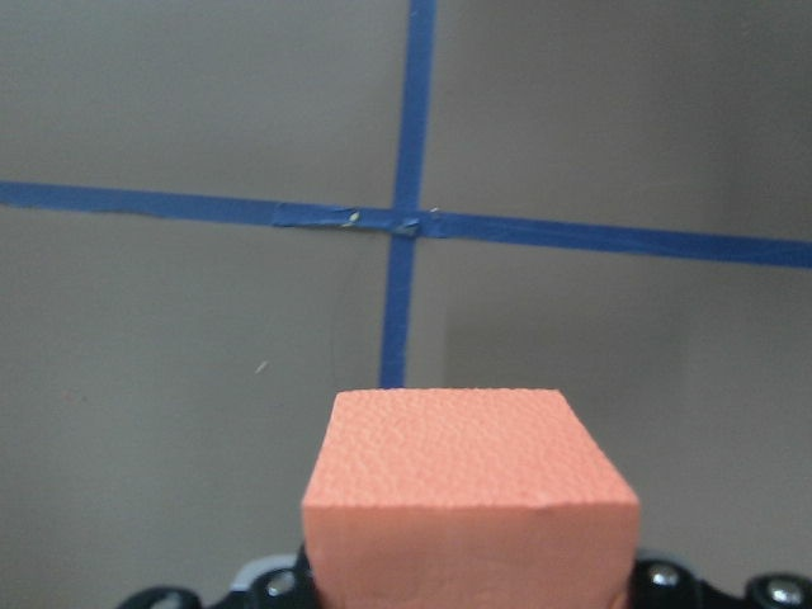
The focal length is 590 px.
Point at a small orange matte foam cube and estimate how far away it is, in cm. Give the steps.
Pixel: (452, 497)
Endpoints: (303, 499), (636, 499)
Size in pixels = 636 − 303 = 333 px
Actual size ≈ 6.4 cm
Distance from the camera = focal length × actual size ÷ size in pixels = 590 × 6.4 ÷ 333 = 11.3 cm
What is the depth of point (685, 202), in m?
0.219
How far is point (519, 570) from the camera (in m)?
0.109
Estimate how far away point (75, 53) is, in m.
0.229
